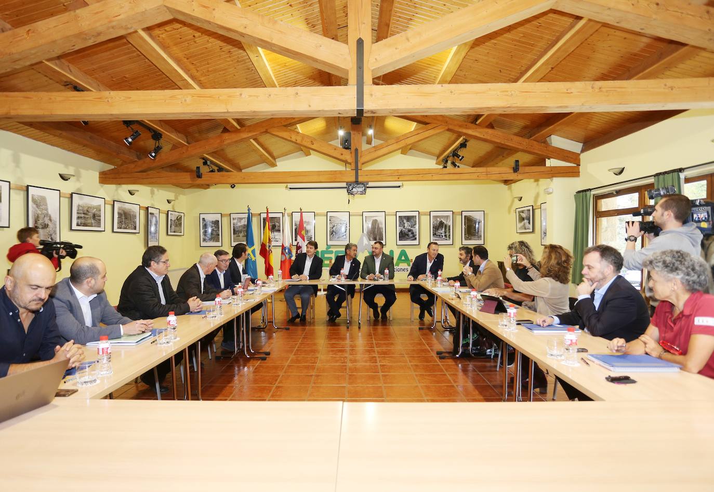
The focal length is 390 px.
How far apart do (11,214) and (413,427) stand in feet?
20.5

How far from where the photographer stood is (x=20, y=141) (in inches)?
214

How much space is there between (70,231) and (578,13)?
7.38m

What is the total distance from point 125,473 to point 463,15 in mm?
4015

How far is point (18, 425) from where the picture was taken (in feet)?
4.40

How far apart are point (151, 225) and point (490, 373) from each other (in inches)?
304

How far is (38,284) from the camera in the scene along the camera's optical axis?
74.7 inches

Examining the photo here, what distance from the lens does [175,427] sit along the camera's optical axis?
4.37ft

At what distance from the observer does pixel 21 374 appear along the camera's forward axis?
134 centimetres

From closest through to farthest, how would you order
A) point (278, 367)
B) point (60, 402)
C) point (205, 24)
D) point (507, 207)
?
point (60, 402)
point (205, 24)
point (278, 367)
point (507, 207)

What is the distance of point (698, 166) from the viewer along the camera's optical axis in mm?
4586

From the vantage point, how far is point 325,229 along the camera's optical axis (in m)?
10.5

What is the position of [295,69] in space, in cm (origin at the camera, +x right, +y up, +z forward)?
(-97, 280, 621)

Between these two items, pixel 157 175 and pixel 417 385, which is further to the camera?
pixel 157 175

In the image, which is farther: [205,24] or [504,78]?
[504,78]

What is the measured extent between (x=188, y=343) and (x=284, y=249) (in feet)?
20.7

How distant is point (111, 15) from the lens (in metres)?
3.37

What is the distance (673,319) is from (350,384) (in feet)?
8.68

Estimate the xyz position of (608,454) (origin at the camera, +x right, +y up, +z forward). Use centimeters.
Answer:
(74, -61, 115)

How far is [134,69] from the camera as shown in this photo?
4734mm

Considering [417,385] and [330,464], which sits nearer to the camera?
[330,464]

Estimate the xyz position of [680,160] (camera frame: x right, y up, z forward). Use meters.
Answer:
(4.07, 1.07, 4.93)

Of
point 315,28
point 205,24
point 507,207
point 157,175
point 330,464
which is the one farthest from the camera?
point 507,207
